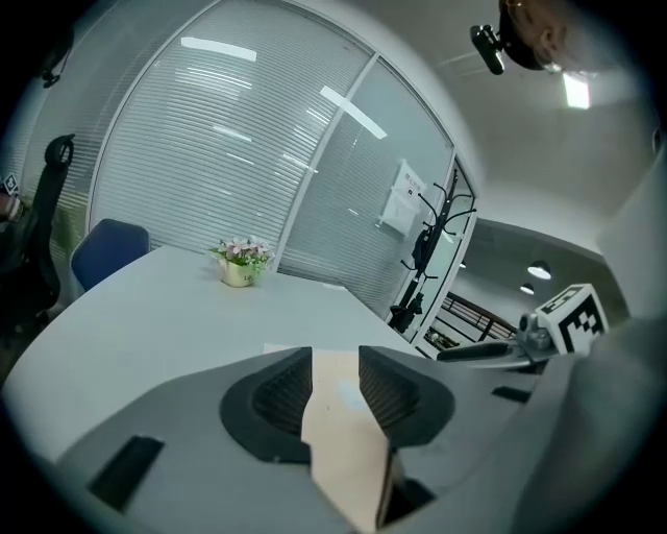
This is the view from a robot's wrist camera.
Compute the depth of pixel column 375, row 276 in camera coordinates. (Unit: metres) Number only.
1.126

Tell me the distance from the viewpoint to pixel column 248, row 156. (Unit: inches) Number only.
21.7

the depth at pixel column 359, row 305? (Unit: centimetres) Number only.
77.3

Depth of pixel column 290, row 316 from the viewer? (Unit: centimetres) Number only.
45.5

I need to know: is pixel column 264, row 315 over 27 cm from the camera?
yes

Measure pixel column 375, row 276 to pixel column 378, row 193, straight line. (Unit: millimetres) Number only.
574

